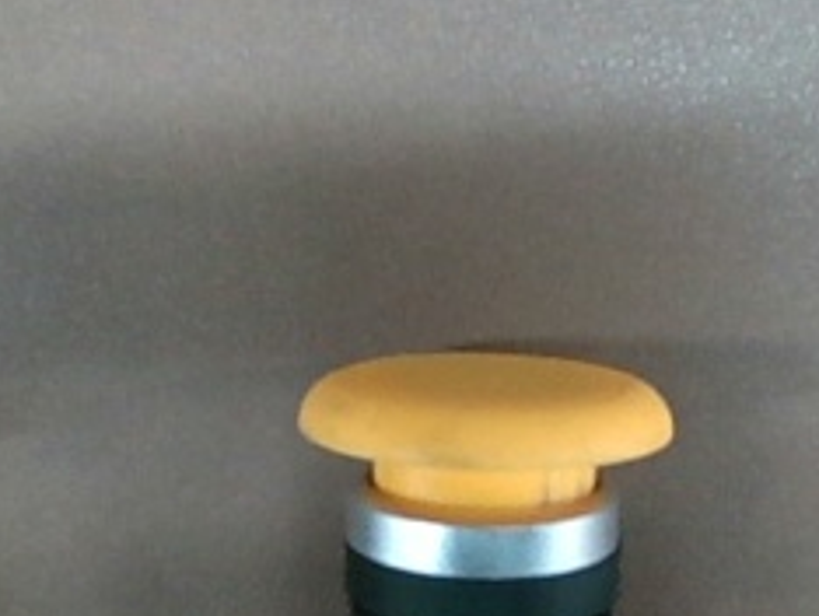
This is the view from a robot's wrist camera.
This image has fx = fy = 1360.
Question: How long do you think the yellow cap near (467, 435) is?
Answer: Around 3.8 cm long.

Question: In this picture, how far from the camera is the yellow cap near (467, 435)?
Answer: About 13.8 cm from the camera.

